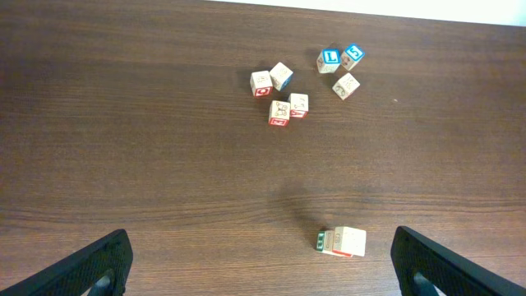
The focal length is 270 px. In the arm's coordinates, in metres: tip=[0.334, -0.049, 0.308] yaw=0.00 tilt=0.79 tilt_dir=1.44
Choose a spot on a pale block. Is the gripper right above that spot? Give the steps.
Pale block: pixel (280, 72)
Spot straight below the gripper: (232, 240)
Error right in the image: about 0.068 m
Error up in the image: about 0.271 m
Image right, in the arm's axes = (cos(yaw), sin(yaw)) = (cos(0.00), sin(0.00)) = (1.000, 0.000)
Image up, in the arm's axes = (-sin(yaw), cos(yaw)) = (0.000, 1.000)
Move = error right * image right + error up * image up = 0.068 * (1.000, 0.000) + 0.271 * (0.000, 1.000) = (0.068, 0.271) m
New position = tip + move = (0.334, -0.049) + (0.068, 0.271) = (0.402, 0.222) m
Distance to move = sqrt(0.068^2 + 0.271^2) = 0.279 m
Lined up (within 0.02 m)? 0.279 >= 0.02, so no
